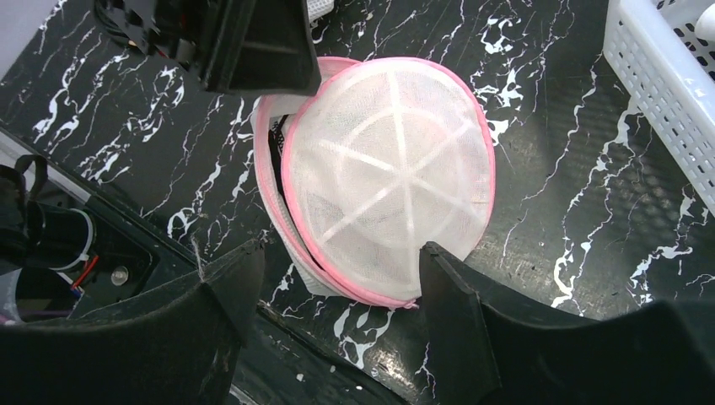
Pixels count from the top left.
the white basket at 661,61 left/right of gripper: Right
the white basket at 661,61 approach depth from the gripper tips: 113 millimeters
